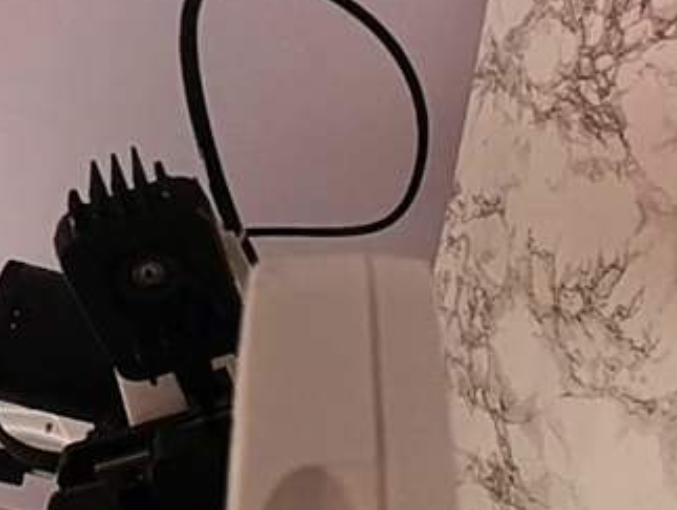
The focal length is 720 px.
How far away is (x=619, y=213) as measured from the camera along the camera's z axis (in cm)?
36.5

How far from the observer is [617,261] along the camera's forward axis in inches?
14.16

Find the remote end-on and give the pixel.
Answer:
(348,427)

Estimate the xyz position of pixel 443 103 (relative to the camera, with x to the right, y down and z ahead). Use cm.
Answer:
(11.4, -16.2, 76.5)

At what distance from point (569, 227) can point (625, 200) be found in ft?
0.232

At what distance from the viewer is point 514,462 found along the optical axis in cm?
44.2

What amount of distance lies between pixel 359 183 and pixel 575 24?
1.162 ft

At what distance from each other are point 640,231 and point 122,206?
0.901 ft

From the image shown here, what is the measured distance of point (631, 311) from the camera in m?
0.336

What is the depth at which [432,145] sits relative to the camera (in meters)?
0.772

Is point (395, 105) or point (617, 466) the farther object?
point (395, 105)

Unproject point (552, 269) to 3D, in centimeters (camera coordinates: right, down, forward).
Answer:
(13.6, 1.0, 44.6)

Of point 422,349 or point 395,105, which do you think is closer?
point 422,349

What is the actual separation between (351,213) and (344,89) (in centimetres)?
13.4

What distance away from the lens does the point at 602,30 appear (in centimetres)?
41.7

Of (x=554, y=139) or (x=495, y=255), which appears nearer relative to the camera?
(x=554, y=139)

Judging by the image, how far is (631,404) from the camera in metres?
0.318

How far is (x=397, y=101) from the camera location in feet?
2.511
